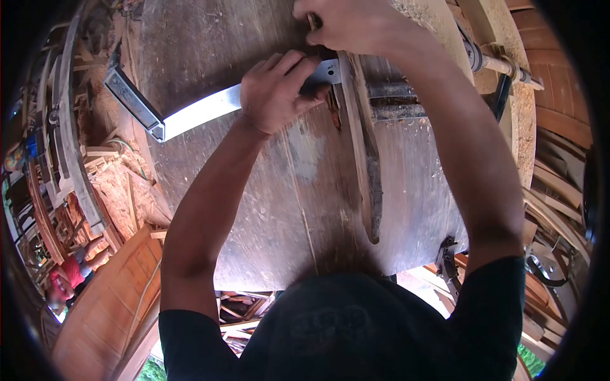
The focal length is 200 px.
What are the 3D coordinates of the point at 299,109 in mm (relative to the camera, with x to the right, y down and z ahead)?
(-1, -115, 249)

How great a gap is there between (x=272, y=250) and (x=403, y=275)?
1750mm

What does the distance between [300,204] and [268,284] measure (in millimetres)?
224

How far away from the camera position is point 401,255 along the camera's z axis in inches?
14.28

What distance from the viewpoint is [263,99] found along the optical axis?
21.8 centimetres

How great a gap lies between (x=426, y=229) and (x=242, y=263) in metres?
0.399

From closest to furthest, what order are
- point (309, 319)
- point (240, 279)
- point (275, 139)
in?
point (309, 319), point (275, 139), point (240, 279)

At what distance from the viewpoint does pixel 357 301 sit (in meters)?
0.240

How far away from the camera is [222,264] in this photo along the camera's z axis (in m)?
0.403

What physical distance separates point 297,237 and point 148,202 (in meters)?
1.827

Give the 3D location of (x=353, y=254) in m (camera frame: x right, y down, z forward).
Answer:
(0.106, 0.122, 0.367)

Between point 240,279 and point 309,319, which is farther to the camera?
point 240,279

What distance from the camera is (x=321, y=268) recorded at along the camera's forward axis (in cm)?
38.5

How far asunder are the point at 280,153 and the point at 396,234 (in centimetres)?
26.6

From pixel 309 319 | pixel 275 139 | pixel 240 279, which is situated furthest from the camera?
pixel 240 279

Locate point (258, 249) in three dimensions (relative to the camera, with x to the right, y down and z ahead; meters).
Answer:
(-0.084, 0.113, 0.376)

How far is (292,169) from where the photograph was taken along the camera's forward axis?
0.314 meters

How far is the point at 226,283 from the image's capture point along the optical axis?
17.02 inches

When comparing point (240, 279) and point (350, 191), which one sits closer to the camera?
point (350, 191)

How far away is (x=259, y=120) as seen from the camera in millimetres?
241

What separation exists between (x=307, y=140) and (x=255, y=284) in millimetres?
346

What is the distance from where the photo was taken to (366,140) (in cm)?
20.0
